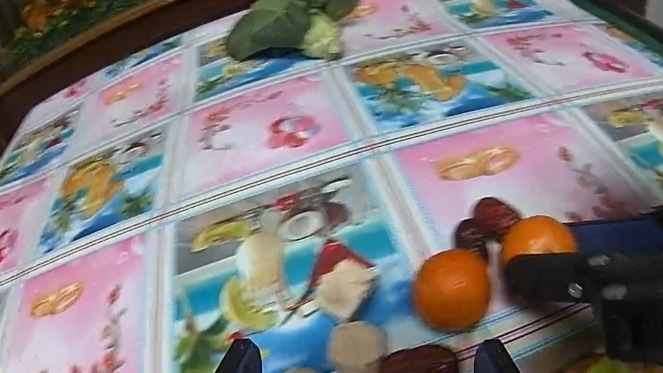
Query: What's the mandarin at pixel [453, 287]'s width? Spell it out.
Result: three centimetres
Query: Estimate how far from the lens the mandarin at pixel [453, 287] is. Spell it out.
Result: fifteen centimetres
